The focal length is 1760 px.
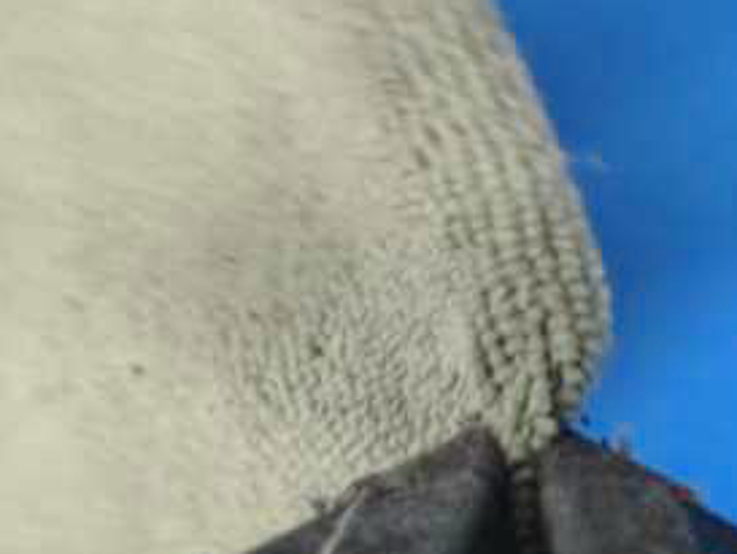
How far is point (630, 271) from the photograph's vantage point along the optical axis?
0.270 metres

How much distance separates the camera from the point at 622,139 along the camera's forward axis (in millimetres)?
272

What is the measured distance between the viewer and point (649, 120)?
0.272 meters

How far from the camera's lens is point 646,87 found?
0.273 m

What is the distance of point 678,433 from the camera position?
0.873ft

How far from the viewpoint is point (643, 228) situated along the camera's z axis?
0.271 metres

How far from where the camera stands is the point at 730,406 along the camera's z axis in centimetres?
26.6
